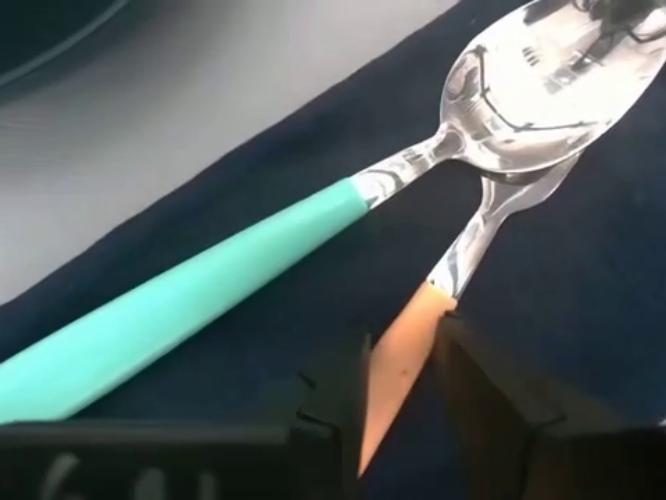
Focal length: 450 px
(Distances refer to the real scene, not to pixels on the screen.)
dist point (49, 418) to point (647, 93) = 17.1cm
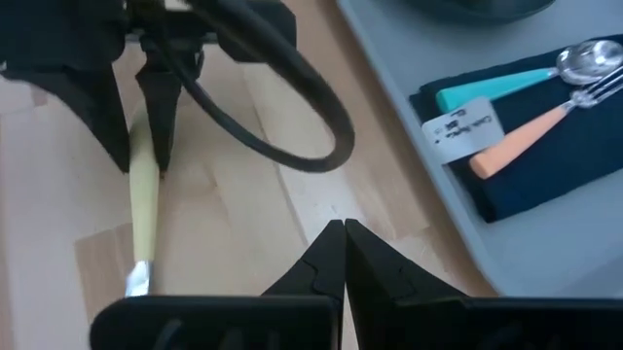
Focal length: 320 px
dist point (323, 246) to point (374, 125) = 18.4cm
